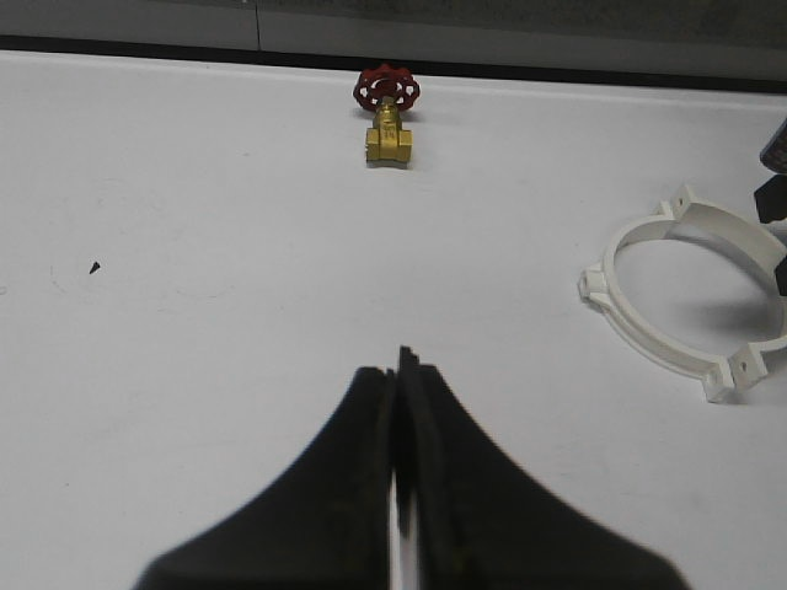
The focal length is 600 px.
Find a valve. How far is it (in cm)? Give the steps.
Pixel: (386, 91)
Edge pixels: (384, 158), (387, 64)
Apparent size = sqrt((387 - 384)^2 + (158 - 64)^2) = 94 px
True size ≈ 7.5 cm
Depth = focal length * true size / apparent size = 600 * 7.5 / 94 = 47.9 cm
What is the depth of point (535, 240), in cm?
43.1
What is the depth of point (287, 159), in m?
0.46
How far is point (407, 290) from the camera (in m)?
0.39
